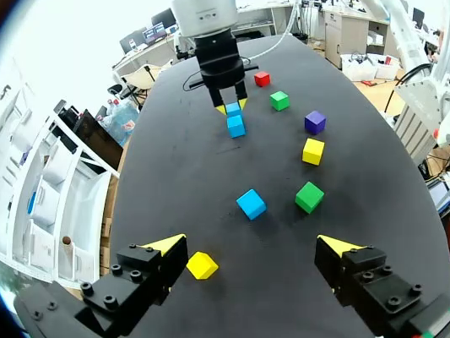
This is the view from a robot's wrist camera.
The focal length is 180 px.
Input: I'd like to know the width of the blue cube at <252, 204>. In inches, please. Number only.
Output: 1.2
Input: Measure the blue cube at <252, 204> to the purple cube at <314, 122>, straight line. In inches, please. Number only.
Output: 7.5
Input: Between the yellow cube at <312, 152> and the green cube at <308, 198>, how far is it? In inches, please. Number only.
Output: 3.1
